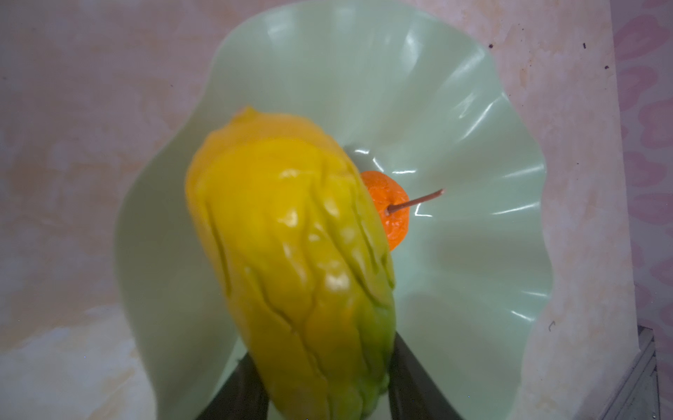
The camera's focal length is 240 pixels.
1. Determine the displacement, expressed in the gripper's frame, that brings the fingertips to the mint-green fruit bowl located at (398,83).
Right: 0.039 metres, up: 0.088 metres, forward: 0.079 metres
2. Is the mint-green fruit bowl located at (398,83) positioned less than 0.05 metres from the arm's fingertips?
No
